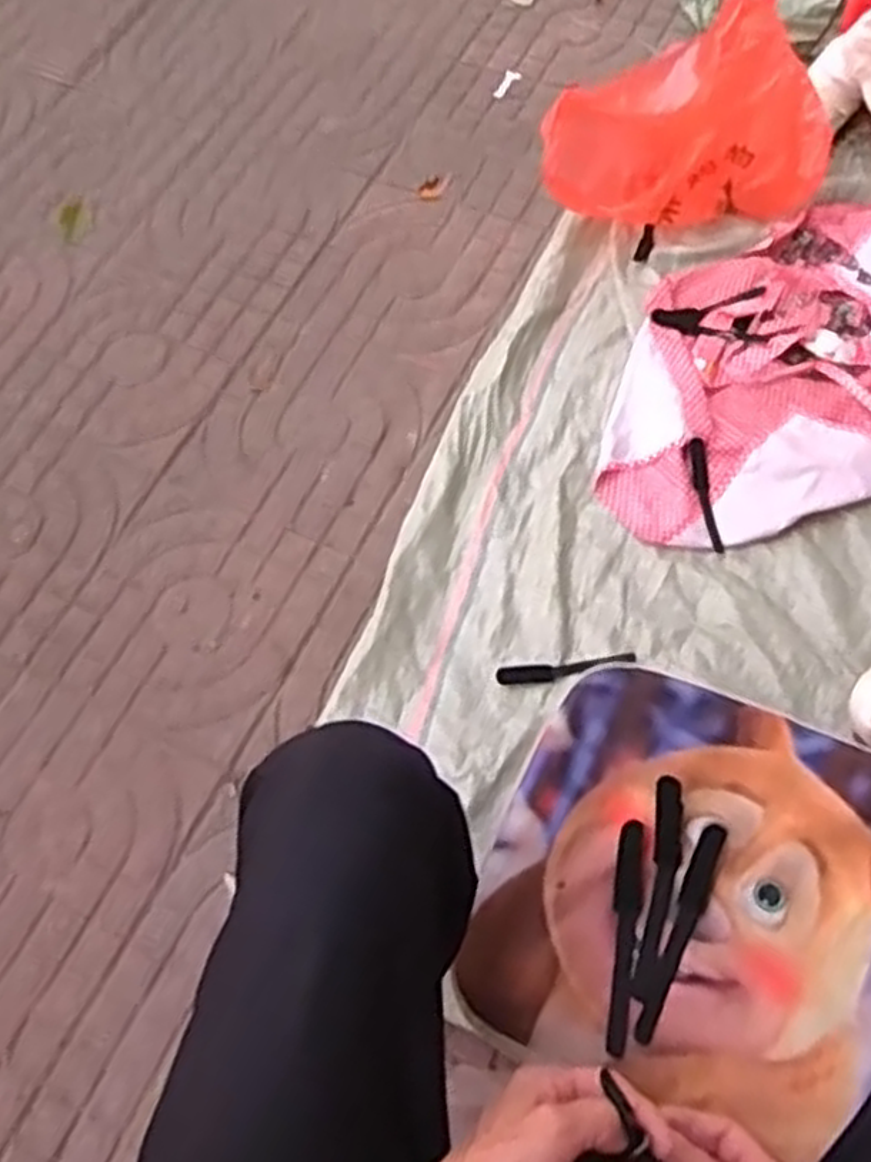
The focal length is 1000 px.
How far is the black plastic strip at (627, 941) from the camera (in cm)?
61.5
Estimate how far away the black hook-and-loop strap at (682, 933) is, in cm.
61.7
